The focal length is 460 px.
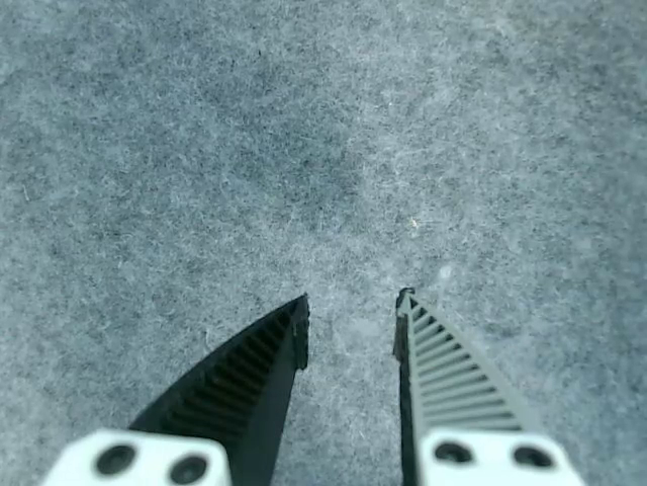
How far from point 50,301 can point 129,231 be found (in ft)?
0.14

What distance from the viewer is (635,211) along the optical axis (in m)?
0.16

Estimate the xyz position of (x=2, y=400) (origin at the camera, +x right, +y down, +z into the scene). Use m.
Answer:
(-0.129, 0.063, 0.183)

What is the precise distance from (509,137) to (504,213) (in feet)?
0.09

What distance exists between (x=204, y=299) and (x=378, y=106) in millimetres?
97

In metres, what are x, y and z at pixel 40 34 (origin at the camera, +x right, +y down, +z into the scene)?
(-0.108, -0.080, 0.175)

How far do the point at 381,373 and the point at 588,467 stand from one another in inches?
3.26

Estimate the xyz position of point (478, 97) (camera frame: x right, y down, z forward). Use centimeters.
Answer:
(5.5, -5.1, 16.3)

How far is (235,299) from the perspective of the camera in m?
0.17

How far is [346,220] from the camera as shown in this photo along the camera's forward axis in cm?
16.8

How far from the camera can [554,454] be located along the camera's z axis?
73mm

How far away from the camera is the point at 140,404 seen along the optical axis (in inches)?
7.11

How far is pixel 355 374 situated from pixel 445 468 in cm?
10.4

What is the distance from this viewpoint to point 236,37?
0.17 m

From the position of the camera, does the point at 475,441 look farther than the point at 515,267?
No

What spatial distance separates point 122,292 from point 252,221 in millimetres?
58

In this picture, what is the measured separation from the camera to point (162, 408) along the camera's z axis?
3.35 inches

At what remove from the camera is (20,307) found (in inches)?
7.12

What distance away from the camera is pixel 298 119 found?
0.17 meters

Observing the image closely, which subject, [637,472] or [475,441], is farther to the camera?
[637,472]

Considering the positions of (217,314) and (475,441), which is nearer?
(475,441)
